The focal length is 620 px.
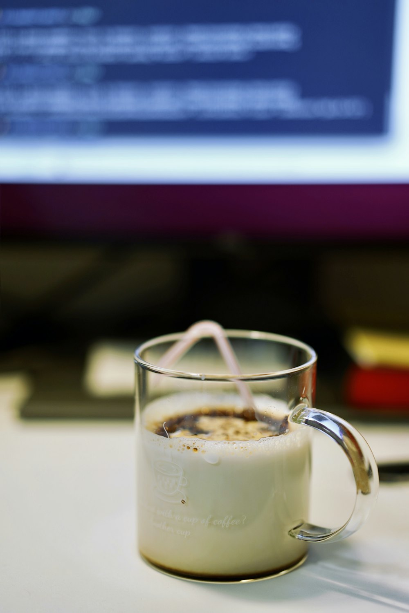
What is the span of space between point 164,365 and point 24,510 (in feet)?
0.35

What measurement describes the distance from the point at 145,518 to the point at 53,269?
0.44 m

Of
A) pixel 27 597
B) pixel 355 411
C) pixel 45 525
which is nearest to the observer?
pixel 27 597

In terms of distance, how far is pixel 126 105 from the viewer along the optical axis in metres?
0.48

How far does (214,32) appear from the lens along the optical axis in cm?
47

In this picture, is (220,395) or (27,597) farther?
(220,395)

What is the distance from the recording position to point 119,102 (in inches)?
18.9

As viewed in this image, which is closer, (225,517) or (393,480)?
(225,517)

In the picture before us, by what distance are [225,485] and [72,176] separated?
12.7 inches

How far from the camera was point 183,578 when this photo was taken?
0.27 metres

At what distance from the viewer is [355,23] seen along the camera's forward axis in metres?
0.47

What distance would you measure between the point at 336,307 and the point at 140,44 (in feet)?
1.04

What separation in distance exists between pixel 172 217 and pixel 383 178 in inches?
6.8

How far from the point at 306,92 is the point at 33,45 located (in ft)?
0.70

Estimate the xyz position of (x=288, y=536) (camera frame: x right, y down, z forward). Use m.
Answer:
(0.04, 0.10, 0.27)

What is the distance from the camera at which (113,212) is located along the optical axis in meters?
0.51

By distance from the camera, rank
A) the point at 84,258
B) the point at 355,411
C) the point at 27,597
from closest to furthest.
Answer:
the point at 27,597 < the point at 355,411 < the point at 84,258

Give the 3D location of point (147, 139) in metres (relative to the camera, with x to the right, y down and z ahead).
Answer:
(-0.05, -0.13, 0.49)

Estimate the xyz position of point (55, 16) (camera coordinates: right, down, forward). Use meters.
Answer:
(-0.11, -0.22, 0.47)

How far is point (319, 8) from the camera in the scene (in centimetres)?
47

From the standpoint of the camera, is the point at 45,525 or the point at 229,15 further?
the point at 229,15

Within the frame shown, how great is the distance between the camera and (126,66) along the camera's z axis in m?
0.47

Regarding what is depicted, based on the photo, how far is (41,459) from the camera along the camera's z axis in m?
0.39
